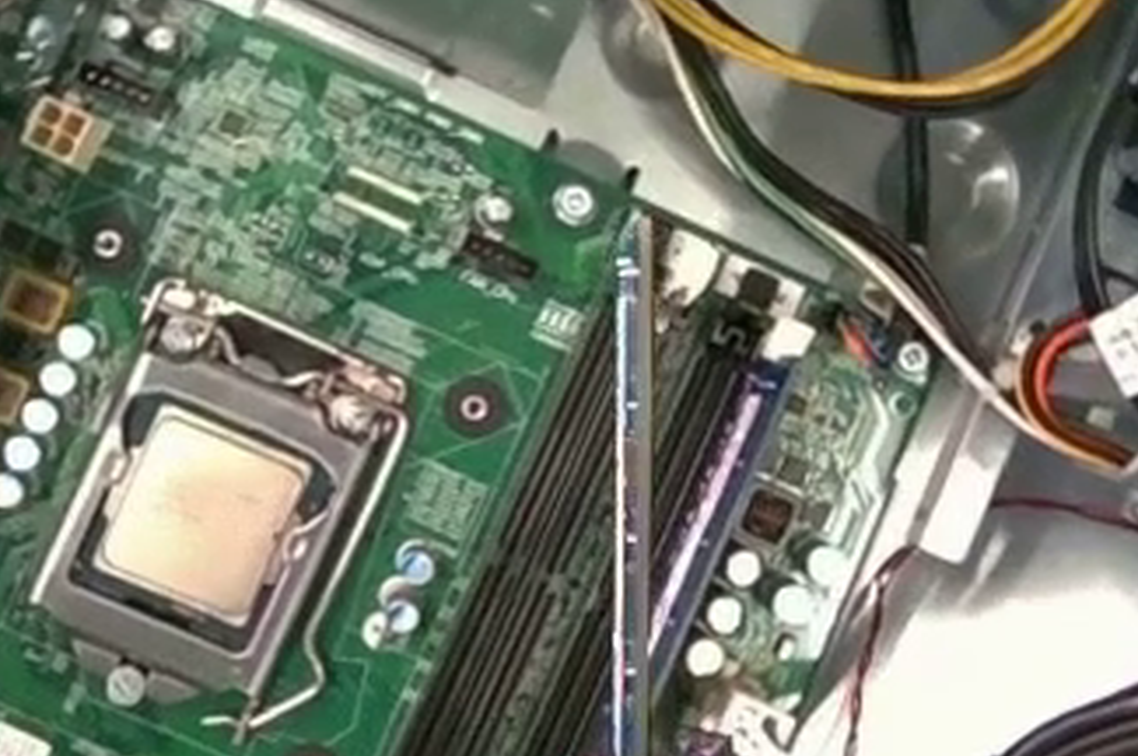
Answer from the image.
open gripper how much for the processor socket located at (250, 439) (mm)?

Approximately 49 mm.

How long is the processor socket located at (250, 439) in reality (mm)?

close to 71 mm

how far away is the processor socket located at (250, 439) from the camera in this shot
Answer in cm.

Depth: 25.5 cm.

